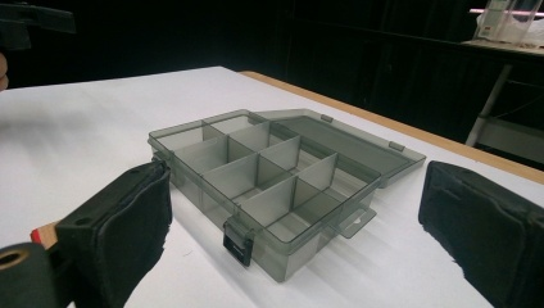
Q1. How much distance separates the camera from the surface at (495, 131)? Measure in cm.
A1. 137.5

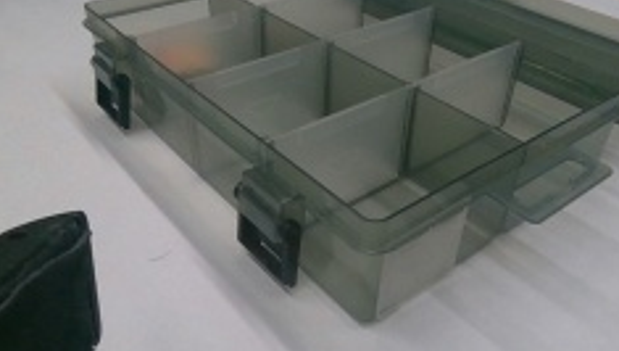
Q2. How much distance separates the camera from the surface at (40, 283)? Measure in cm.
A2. 7.2

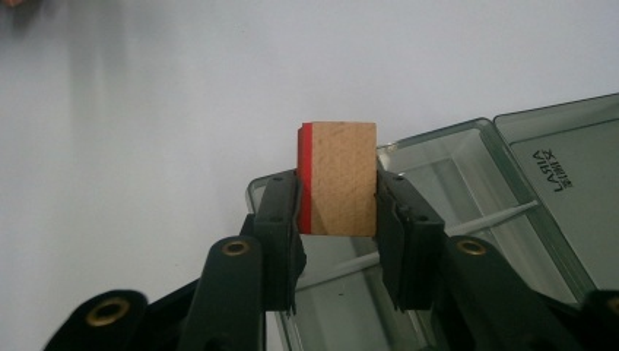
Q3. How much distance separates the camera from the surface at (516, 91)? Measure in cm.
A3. 22.2

